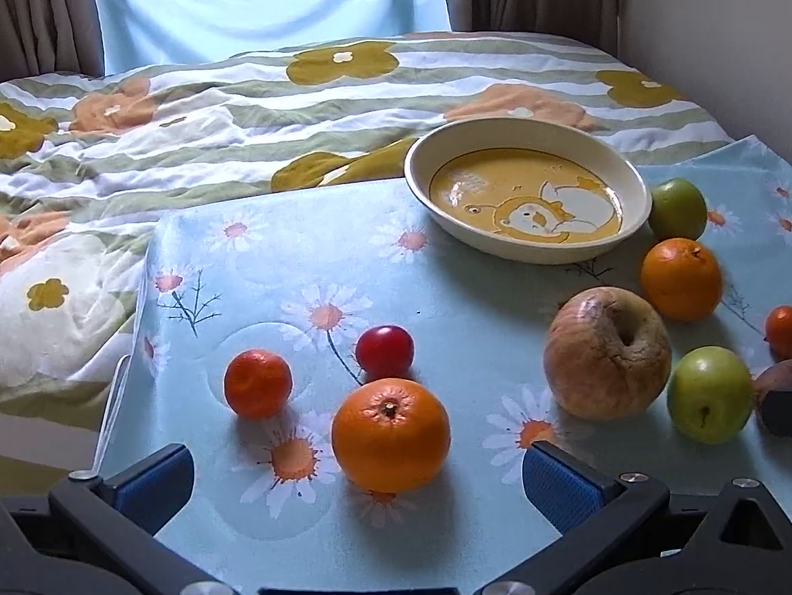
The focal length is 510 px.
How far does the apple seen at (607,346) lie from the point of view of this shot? Close to 227 mm.
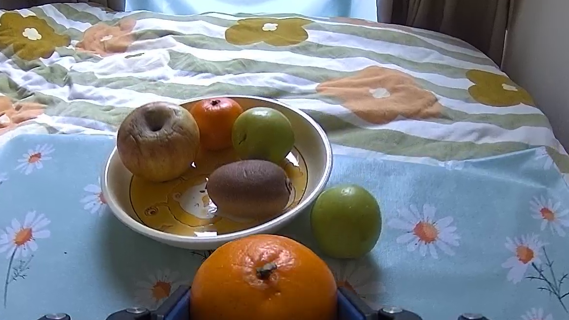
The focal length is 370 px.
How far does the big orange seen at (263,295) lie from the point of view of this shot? Close to 112 mm.
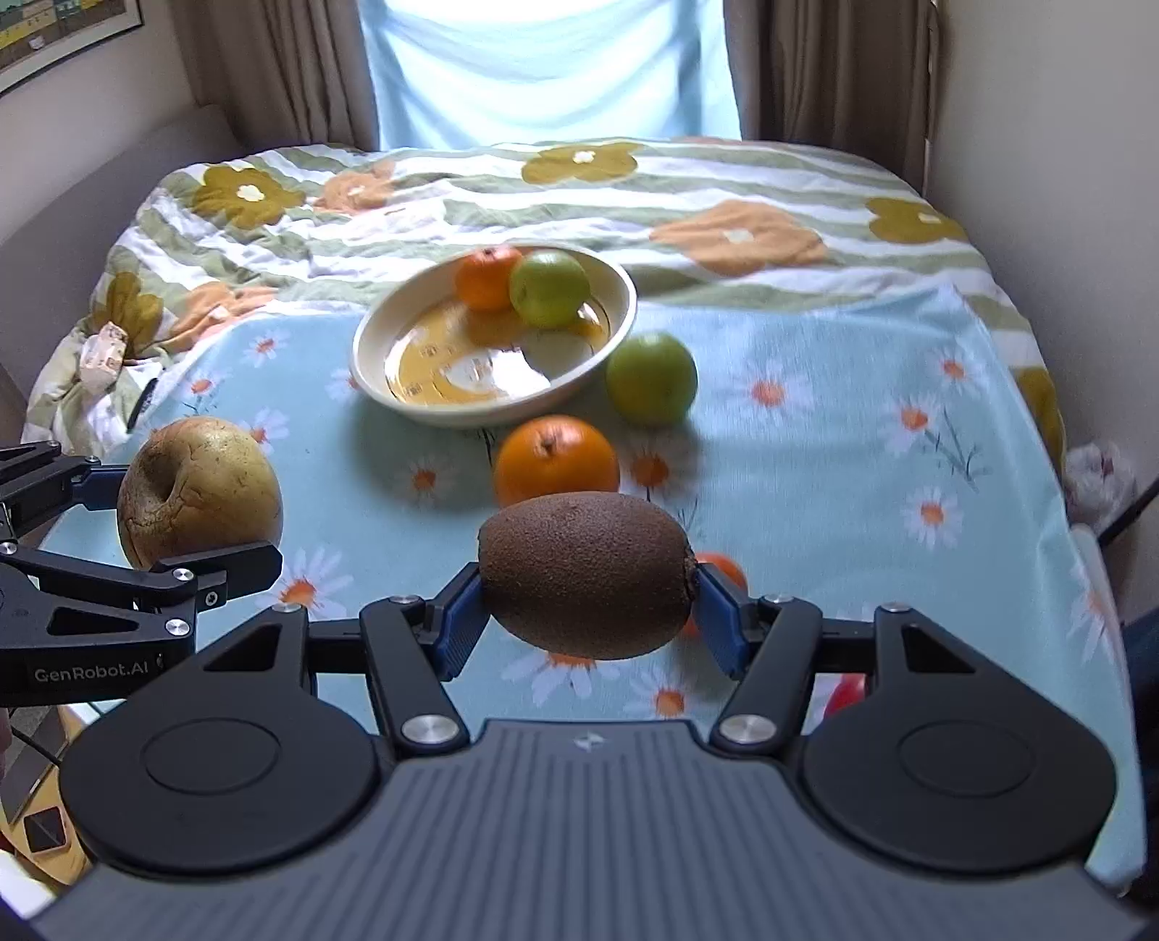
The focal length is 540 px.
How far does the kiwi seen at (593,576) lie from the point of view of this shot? Close to 121 mm.
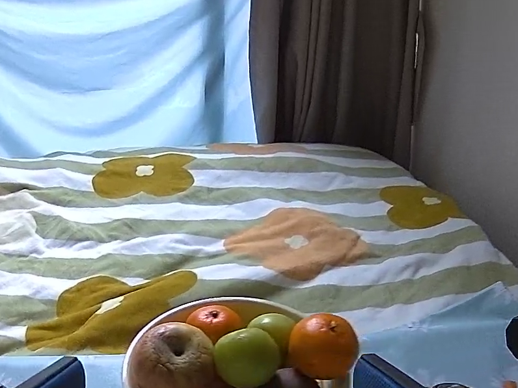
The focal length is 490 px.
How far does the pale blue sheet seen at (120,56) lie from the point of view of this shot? Close to 1539 mm.
